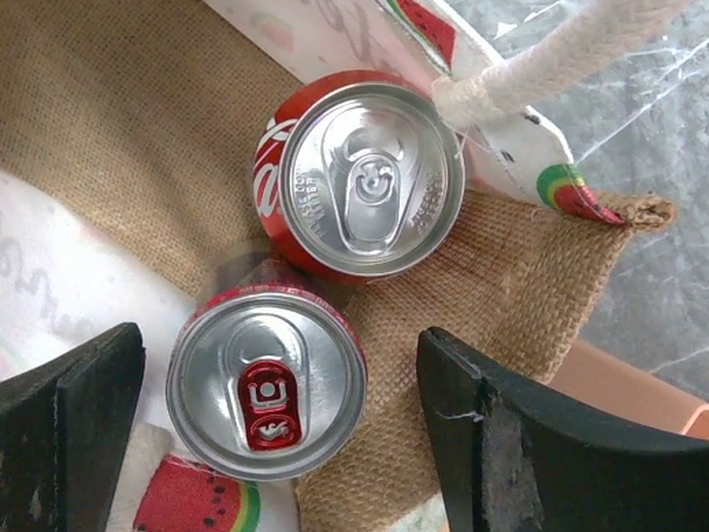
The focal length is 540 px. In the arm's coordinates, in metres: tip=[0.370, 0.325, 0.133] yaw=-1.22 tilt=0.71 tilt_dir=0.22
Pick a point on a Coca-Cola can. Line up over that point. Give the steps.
Coca-Cola can: pixel (366, 179)
Going straight down, the gripper lands at: (289, 330)
Gap right in the picture ≈ 0.023 m
Gap up in the picture ≈ 0.042 m
Picture right, in the arm's axes = (cos(yaw), sin(yaw)) = (cos(-1.22), sin(-1.22)) = (0.344, -0.939)
Picture up, in the arm's axes = (-sin(yaw), cos(yaw)) = (0.939, 0.344)
Move = gap right × picture right + gap up × picture up = 0.023 × (0.344, -0.939) + 0.042 × (0.939, 0.344) = (0.047, -0.007) m
Goal = tip + move = (0.370, 0.325) + (0.047, -0.007) = (0.417, 0.318) m
Distance to move = √(0.047² + (-0.007)²) = 0.048 m
Already lined up (within 0.02 m)? 0.048 ≥ 0.02, so no
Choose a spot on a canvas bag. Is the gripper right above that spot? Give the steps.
Canvas bag: pixel (56, 97)
Going straight down, the gripper lands at: (289, 330)
Gap right in the picture ≈ -0.093 m
Gap up in the picture ≈ 0.077 m
Picture right, in the arm's axes = (cos(yaw), sin(yaw)) = (cos(-1.22), sin(-1.22)) = (0.344, -0.939)
Picture up, in the arm's axes = (-sin(yaw), cos(yaw)) = (0.939, 0.344)
Move = gap right × picture right + gap up × picture up = -0.093 × (0.344, -0.939) + 0.077 × (0.939, 0.344) = (0.040, 0.114) m
Goal = tip + move = (0.370, 0.325) + (0.040, 0.114) = (0.410, 0.439) m
Distance to move = √(0.040² + 0.114²) = 0.121 m
Lined up (within 0.02 m)? 0.121 ≥ 0.02, so no
